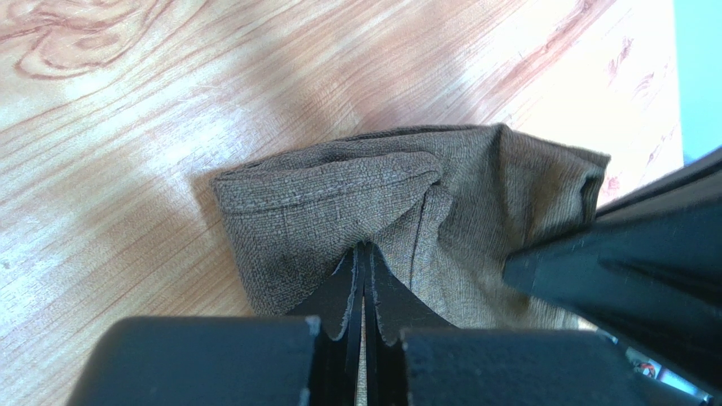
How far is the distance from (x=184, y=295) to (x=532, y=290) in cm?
12.3

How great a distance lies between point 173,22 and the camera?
10.8cm

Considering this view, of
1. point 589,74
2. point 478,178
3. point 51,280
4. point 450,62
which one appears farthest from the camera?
point 589,74

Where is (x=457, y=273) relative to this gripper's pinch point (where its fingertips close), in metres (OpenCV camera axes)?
(0.040, 0.010, 0.010)

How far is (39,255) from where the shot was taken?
0.320 ft

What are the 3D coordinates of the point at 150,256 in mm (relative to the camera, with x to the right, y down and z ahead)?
(-67, 16, 113)

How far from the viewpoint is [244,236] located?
0.12m

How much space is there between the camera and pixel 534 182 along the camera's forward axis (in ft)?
0.44

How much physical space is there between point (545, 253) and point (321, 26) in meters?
0.12

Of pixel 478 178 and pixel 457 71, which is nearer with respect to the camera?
pixel 478 178

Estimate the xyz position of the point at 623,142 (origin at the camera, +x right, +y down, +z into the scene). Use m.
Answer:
(0.216, -0.054, 0.305)

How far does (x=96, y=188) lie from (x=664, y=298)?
0.17 meters

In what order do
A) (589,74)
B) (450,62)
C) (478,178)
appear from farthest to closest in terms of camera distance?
(589,74) → (450,62) → (478,178)

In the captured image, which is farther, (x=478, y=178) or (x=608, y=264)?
(x=478, y=178)

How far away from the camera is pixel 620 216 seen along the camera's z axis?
11.2cm

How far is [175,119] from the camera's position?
0.367 ft

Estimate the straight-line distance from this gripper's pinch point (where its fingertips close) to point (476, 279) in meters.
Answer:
0.05

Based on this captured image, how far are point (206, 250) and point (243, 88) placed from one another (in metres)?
0.06

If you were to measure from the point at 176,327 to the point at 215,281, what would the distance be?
0.10m

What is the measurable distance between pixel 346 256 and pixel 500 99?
136 millimetres

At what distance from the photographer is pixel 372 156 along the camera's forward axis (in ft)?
0.41

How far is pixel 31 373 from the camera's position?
0.10 meters

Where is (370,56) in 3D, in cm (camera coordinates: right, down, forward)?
(0.2, -6.1, 14.9)

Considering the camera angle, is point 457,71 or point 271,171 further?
point 457,71

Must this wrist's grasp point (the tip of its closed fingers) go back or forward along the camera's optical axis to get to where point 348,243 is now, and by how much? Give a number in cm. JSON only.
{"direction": "back", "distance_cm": 2.4}

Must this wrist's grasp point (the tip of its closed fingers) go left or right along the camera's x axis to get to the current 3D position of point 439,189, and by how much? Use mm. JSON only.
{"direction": "right", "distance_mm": 30}

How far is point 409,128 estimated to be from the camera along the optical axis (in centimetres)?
16.1
